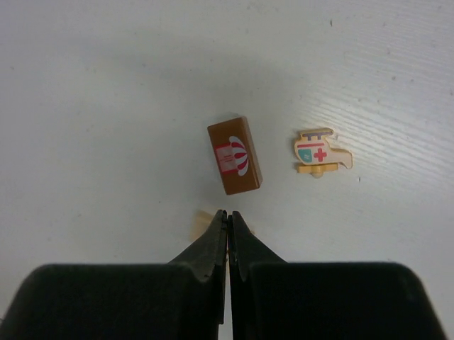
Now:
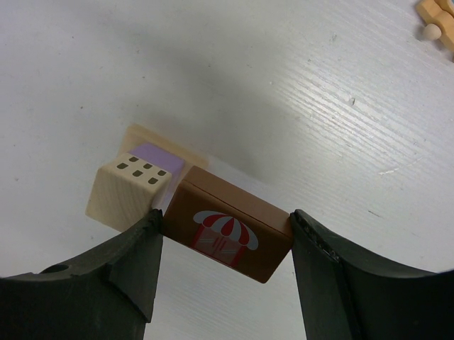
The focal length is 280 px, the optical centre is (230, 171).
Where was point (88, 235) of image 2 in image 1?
hidden
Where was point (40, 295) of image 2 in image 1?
on the gripper
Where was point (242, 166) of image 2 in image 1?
[281, 233]
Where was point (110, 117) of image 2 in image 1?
[180, 207]
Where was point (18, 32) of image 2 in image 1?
[115, 157]
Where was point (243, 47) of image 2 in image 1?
[271, 151]
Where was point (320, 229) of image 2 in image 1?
on the gripper
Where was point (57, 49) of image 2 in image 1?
[141, 164]
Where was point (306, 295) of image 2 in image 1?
on the gripper
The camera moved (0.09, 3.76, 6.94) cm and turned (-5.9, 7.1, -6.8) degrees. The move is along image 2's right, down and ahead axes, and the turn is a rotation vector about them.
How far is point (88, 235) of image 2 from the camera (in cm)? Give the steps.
Match in image 1: hidden, so can't triangulate
Depth ≈ 23.1 cm
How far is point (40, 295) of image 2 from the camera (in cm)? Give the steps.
Match in image 1: it moves with the camera, so can't triangulate
Depth ≈ 4.9 cm
